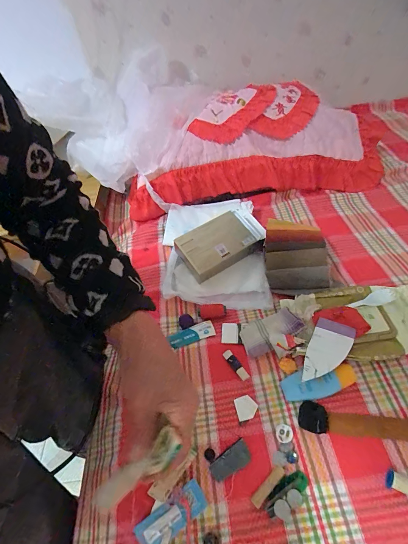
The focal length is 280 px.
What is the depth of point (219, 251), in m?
0.579
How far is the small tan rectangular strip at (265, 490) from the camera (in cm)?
35.8
